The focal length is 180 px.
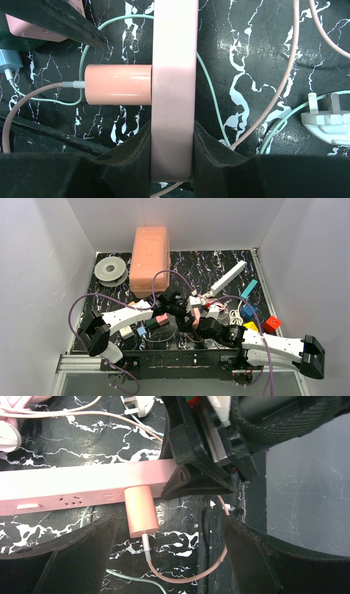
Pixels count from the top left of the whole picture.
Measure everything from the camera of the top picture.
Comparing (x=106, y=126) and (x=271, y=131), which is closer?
(x=271, y=131)

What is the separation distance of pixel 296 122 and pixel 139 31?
0.203m

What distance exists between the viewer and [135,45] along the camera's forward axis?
0.223m

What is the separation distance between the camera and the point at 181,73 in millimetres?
110

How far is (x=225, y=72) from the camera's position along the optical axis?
196 mm

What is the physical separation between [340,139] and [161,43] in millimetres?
166

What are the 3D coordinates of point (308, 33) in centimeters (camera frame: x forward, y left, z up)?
(17.0, -12.7, 6.4)

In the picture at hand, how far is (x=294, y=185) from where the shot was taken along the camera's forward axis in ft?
0.100

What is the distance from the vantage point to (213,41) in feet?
0.642

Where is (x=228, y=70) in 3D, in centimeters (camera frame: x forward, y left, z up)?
(19.4, -5.8, 3.3)

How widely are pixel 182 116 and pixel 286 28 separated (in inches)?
5.75

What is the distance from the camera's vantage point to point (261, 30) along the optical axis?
0.594ft

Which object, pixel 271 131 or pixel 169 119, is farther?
pixel 271 131

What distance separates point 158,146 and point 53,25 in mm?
89

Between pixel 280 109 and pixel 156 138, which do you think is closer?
pixel 156 138

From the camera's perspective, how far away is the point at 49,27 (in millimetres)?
97

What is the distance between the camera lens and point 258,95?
0.188 metres

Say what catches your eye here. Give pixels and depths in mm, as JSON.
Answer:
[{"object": "socket strip", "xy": [173, 61], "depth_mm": 110}]
